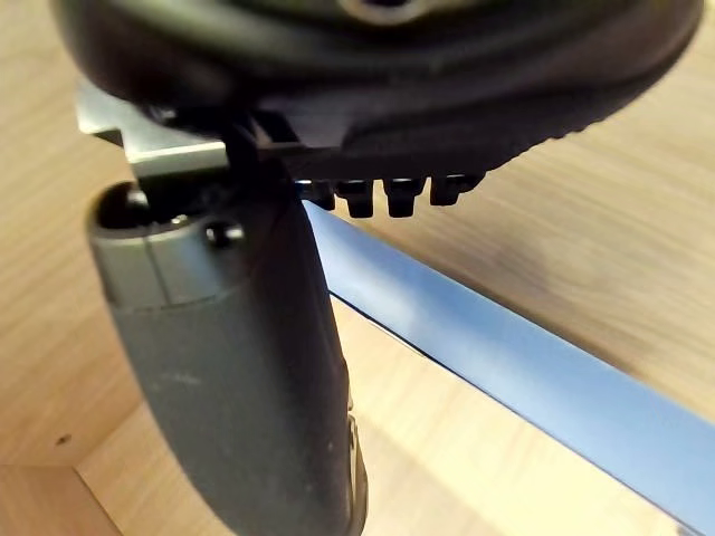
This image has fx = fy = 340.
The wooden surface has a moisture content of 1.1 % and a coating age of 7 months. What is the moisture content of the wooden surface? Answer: The wooden surface has a moisture content of 1.1 %.
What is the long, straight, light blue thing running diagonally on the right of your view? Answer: It is a flat, smooth strip or edge, though exactly what it belongs to isn't clear.
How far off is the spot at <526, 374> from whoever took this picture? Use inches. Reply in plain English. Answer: Its depth is about 4.8 in.
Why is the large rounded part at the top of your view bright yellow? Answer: It isn't yellow; it's black.
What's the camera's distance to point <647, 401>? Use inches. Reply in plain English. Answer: 4.2 in or so.
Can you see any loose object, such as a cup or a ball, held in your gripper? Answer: No, I can't see a cup, a ball or any other loose object held in my gripper.
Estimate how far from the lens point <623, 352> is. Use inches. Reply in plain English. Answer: About 8.8 in.
